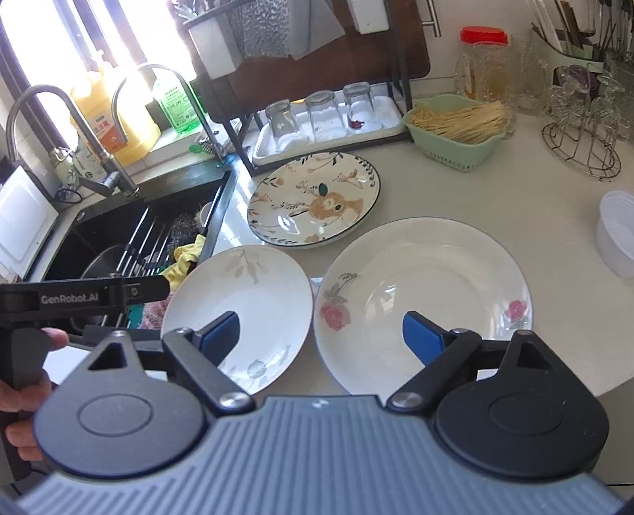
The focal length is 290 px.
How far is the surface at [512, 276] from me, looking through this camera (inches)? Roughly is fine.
Roughly 9in.
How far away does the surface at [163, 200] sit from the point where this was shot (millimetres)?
About 569mm.
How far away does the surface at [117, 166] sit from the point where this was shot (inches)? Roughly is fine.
The surface at [117, 166] sits about 22in away.
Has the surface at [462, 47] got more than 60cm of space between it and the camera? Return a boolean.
False
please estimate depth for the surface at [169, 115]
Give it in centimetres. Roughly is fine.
Roughly 59cm from the viewpoint.
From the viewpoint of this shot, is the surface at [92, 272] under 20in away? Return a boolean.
False
